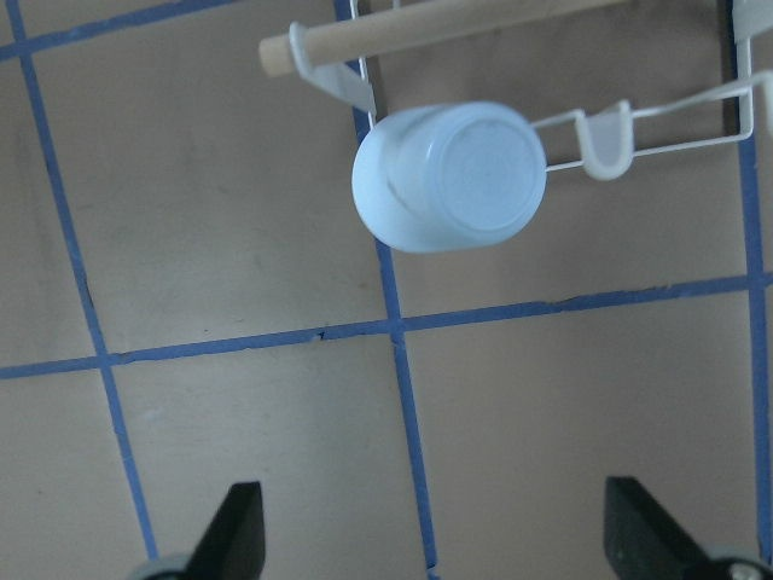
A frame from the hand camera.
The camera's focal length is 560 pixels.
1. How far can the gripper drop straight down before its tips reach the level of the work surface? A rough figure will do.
10 inches.
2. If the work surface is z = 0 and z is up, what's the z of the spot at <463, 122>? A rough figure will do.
6 inches.
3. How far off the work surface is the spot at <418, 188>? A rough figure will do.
6 inches.
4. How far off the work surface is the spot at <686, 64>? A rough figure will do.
0 inches.
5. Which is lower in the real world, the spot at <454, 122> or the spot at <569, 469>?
The spot at <569, 469>.
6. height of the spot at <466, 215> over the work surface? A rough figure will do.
6 inches.
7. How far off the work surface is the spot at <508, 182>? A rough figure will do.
6 inches.
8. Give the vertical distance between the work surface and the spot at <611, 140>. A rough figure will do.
6 inches.
